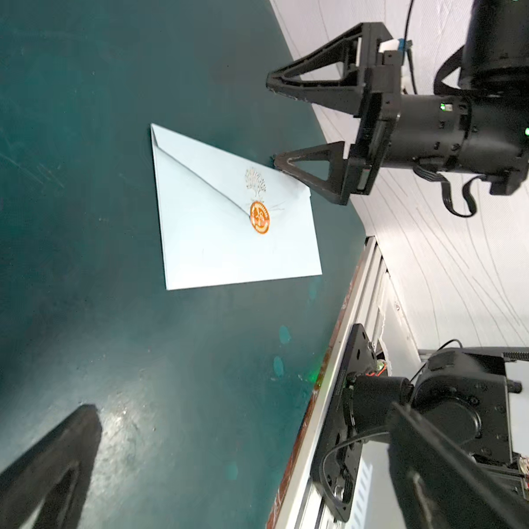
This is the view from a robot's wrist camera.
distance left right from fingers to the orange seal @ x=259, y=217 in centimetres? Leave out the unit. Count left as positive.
-1.4
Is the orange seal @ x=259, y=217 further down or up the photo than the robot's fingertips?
up
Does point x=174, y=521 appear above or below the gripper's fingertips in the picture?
below
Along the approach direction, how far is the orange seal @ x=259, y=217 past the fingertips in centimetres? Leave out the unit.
20.5
